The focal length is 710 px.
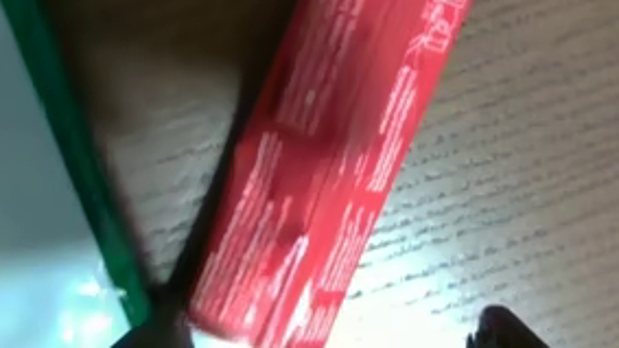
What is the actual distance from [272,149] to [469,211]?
4.5cm

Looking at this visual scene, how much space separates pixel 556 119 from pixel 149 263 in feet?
0.274

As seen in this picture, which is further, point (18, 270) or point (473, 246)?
point (473, 246)

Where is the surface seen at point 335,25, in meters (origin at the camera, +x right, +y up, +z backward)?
(0.004, 0.025, -0.116)

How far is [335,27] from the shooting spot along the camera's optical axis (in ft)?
0.379

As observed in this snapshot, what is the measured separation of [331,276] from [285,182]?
0.020 metres

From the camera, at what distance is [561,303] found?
0.156 m

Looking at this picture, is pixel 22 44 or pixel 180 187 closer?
pixel 22 44

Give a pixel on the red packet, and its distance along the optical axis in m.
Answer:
[366,71], 0.118 m

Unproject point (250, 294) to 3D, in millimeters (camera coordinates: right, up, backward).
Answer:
(-10, -21, -130)

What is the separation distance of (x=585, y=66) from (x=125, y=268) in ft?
0.306

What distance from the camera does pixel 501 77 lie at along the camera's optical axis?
0.135 m

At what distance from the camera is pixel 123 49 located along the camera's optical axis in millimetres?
121

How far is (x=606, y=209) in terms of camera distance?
150mm

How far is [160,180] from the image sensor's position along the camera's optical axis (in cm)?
13.0

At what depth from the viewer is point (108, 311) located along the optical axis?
0.392ft

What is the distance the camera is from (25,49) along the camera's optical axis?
0.102 m
